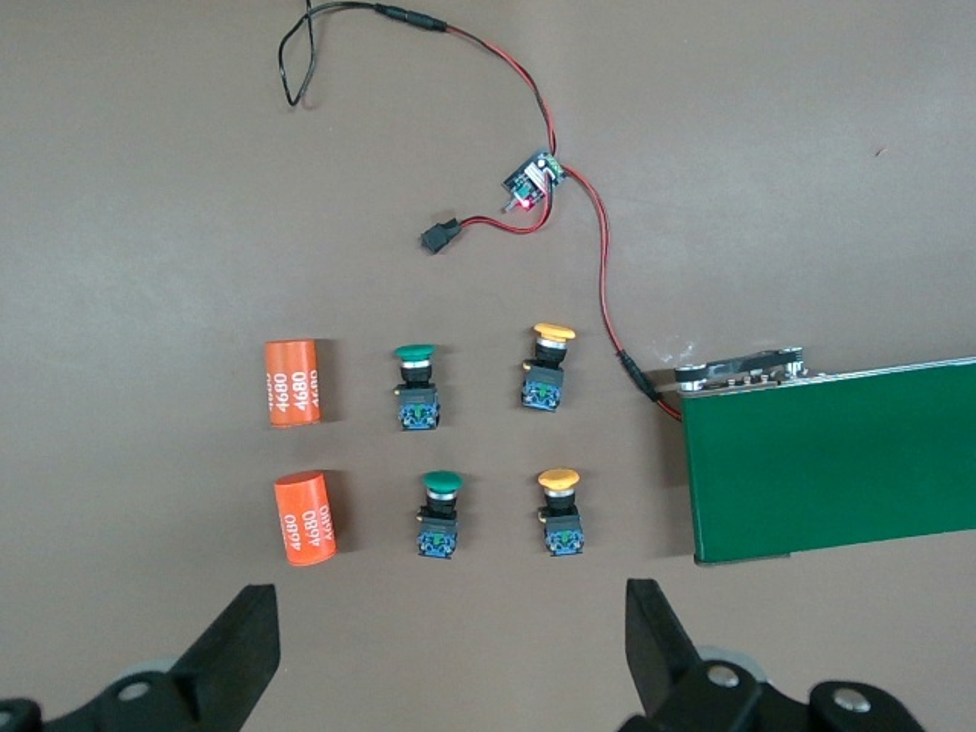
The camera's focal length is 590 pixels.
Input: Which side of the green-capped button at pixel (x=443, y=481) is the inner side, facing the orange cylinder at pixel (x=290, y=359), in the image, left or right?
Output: left
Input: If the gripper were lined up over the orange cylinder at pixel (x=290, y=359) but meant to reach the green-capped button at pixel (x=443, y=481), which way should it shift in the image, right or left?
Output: right
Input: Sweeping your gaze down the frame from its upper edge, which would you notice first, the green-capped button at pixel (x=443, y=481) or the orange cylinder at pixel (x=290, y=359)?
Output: the orange cylinder
